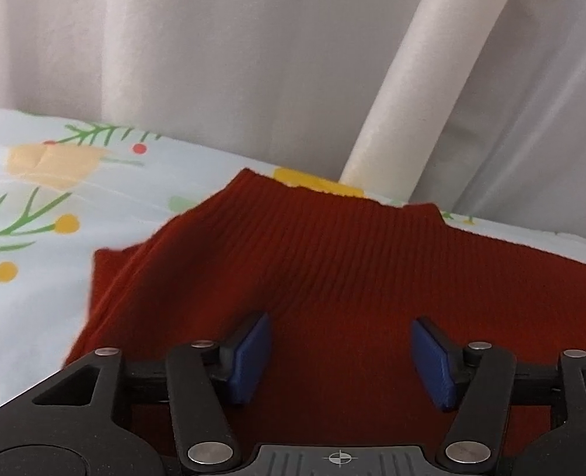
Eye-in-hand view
Q: Please tell me the depth of the spot at pixel column 80, row 14 as seen from the camera. In centimeters, please. Format: JSON
A: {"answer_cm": 24.9}
Q: What depth does the camera see the spot at pixel column 401, row 96 at in centimeters? Format: JSON
A: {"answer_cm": 25.9}
Q: How far does the spot at pixel column 568, row 96 lie from the point of view of this shot in centimeters? Format: JSON
A: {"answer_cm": 28.2}
